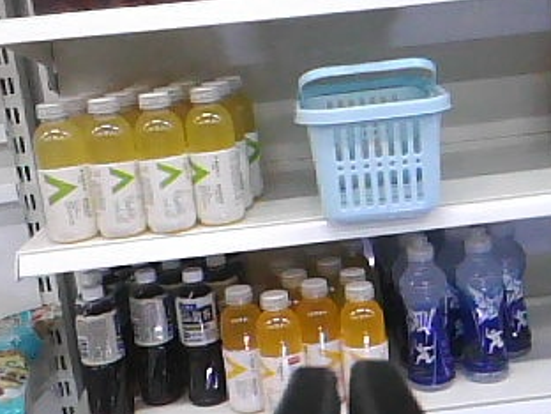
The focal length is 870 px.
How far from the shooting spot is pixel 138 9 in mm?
1072

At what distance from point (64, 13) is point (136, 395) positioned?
584 mm

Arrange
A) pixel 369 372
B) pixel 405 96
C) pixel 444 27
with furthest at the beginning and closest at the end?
pixel 444 27, pixel 405 96, pixel 369 372

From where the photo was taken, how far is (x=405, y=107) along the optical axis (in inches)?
41.17

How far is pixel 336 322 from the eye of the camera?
122.6 cm

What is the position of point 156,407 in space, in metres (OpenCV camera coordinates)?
(-0.178, 0.302, 1.336)

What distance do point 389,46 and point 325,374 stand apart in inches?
53.47

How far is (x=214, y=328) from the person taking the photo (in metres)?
1.29

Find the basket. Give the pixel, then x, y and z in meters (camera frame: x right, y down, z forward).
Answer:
[373,161], at (0.121, -0.056, 1.079)

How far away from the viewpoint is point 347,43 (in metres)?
1.44

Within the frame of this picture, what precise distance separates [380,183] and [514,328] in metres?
0.41

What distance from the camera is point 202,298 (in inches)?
50.47

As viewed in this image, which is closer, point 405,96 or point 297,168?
point 405,96

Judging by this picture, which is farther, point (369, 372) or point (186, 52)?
point (186, 52)

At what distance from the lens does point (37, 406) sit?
1.57m

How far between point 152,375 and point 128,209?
1.009 ft

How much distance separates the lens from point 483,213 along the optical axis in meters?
1.14

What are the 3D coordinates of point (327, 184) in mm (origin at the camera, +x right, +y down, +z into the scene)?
(65, -27, 1093)
